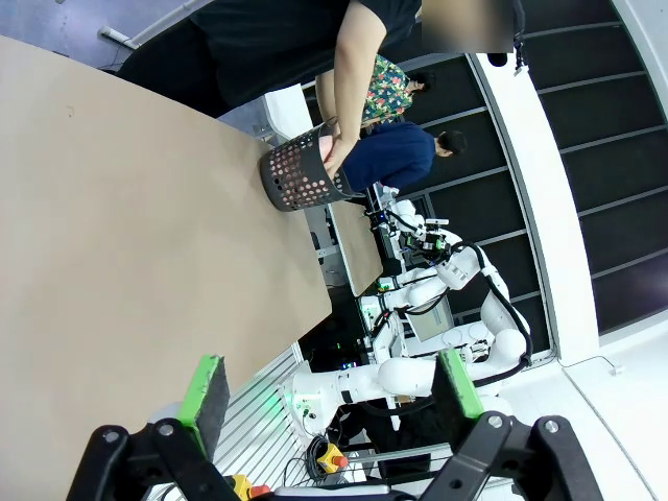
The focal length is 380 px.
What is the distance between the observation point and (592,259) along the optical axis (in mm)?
4061

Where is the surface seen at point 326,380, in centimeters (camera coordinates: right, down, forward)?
(-1.9, 37.9, 112.3)

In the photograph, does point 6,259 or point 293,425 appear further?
point 293,425

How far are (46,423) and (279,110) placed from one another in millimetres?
1309

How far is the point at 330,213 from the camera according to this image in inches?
85.22

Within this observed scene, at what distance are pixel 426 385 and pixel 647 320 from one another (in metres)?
4.920

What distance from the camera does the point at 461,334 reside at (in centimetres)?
299.8

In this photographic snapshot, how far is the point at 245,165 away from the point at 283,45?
0.333 meters

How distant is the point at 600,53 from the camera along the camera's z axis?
11.860ft

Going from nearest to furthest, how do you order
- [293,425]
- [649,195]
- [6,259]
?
[6,259], [293,425], [649,195]

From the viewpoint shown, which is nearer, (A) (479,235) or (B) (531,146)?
(B) (531,146)

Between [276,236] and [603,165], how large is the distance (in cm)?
472.3

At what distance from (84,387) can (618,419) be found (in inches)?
155.27

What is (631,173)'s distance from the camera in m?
3.752

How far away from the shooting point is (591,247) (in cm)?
405.0

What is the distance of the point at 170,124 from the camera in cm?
67.5

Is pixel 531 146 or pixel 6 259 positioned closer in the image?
pixel 6 259

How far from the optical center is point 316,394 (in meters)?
1.104

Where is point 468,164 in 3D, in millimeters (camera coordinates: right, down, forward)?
(1764, -1201, 4622)

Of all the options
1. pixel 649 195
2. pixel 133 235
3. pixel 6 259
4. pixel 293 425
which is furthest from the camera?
pixel 649 195

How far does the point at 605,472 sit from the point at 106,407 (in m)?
3.324

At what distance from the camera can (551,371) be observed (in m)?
4.207

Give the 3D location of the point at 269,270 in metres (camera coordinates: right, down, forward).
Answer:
(-0.156, 0.035, 0.935)
